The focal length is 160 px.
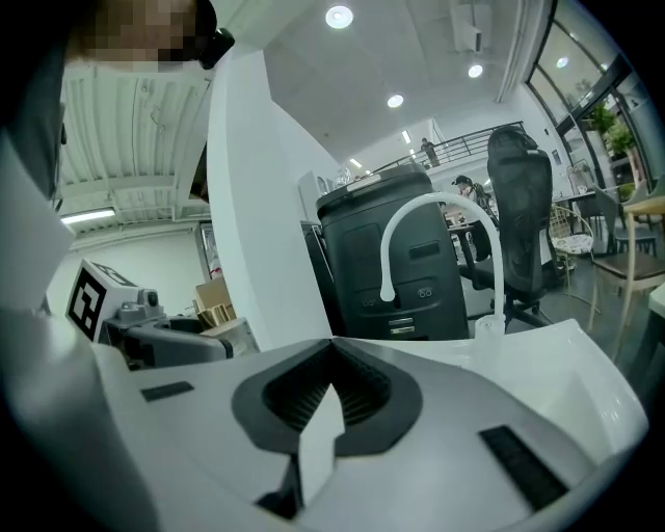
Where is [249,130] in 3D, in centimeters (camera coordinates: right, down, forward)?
(-30.0, -47.2, 42.0)

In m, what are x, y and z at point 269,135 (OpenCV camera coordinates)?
(-0.253, -0.500, 0.492)

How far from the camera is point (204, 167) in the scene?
1.594m

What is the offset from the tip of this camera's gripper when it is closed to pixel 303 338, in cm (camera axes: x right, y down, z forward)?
(-8.8, 18.6, 35.6)

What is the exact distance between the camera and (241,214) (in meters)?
0.380

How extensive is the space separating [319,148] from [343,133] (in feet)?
7.884

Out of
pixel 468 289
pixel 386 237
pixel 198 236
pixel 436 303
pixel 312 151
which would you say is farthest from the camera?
pixel 312 151

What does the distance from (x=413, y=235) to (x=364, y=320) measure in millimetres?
410

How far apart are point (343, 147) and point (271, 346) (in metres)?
5.739

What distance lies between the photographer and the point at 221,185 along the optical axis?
394mm

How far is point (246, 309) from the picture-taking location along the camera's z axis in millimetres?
423

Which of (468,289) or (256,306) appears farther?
(468,289)

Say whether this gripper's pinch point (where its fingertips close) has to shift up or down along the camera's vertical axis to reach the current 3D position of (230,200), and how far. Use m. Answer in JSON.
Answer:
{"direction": "up", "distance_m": 0.226}

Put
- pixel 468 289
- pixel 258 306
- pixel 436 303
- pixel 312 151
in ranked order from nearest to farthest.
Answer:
pixel 258 306 → pixel 436 303 → pixel 468 289 → pixel 312 151

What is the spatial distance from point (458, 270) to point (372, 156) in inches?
222.04

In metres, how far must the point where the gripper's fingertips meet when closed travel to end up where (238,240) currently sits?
0.374

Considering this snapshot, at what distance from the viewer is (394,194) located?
54.9 cm

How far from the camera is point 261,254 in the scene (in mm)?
411

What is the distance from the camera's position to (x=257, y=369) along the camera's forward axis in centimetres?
6.1

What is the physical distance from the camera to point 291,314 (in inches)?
17.69

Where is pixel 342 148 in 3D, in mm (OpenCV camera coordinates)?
(276, -3764, 4475)

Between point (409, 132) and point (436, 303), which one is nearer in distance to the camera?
point (436, 303)

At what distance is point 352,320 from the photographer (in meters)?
0.694

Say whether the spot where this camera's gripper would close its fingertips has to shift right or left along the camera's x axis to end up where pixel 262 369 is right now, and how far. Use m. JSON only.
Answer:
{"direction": "left", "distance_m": 0.027}

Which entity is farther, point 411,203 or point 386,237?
point 386,237

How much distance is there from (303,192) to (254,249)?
1.723 meters

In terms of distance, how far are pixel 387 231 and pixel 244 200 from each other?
0.386 meters
